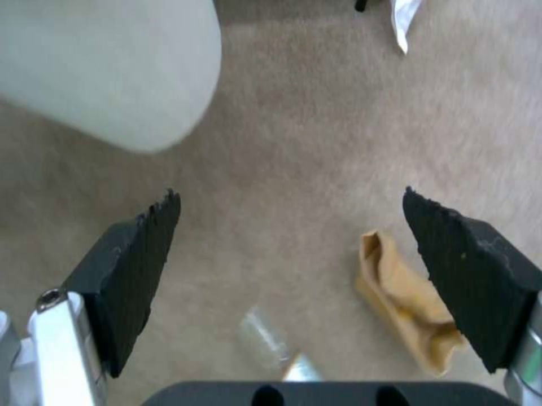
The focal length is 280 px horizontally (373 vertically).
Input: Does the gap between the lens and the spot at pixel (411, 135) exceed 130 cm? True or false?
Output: False
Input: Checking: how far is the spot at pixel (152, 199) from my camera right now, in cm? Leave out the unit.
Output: 47.7
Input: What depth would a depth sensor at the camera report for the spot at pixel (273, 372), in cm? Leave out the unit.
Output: 40.1
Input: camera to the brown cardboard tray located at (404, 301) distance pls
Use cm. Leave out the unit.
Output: 41.6
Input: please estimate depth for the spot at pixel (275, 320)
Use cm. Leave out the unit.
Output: 42.9
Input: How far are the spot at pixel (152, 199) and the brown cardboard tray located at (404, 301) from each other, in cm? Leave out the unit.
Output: 43.0
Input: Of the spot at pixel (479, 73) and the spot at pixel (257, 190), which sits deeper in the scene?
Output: spot at pixel (479, 73)
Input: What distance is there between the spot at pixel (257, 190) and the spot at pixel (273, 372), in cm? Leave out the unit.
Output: 22.7
